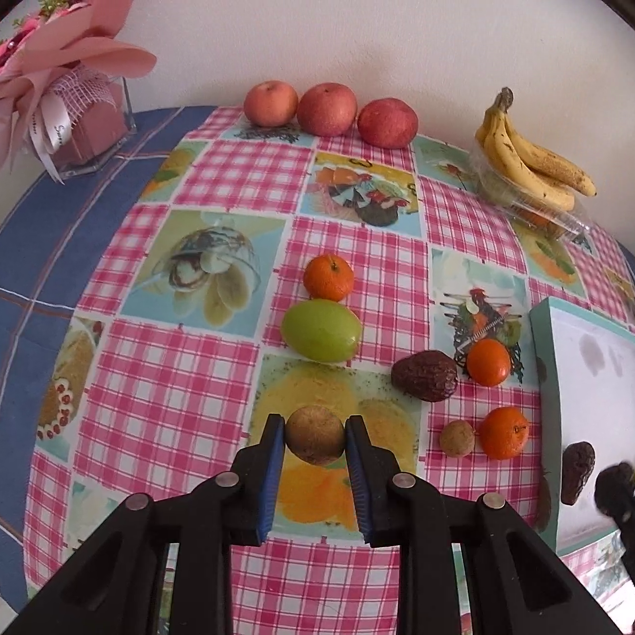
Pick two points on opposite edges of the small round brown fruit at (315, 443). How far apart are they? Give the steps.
Actual size ≈ 2.4 cm
Edge pixels: (315, 405), (315, 465)
Size in pixels = 465 − 405 = 60 px
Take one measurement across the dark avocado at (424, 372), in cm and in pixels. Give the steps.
Actual size ≈ 3.3 cm
Edge pixels: (424, 350), (424, 401)
Size in pixels = 401 − 350 = 51 px
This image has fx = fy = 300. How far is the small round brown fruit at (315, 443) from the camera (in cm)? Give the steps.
Depth = focal length × actual size ÷ size in pixels = 300 × 2.4 ÷ 60 = 12.0 cm
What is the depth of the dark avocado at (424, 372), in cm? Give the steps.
Depth = focal length × actual size ÷ size in pixels = 300 × 3.3 ÷ 51 = 19.4 cm
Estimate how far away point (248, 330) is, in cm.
20.6
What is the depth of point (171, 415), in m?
0.178
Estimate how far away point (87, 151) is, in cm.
24.5
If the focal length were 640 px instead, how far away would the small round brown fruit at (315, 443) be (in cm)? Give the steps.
Depth = focal length × actual size ÷ size in pixels = 640 × 2.4 ÷ 60 = 25.6 cm
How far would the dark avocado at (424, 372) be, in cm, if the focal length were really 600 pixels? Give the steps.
Depth = focal length × actual size ÷ size in pixels = 600 × 3.3 ÷ 51 = 38.8 cm
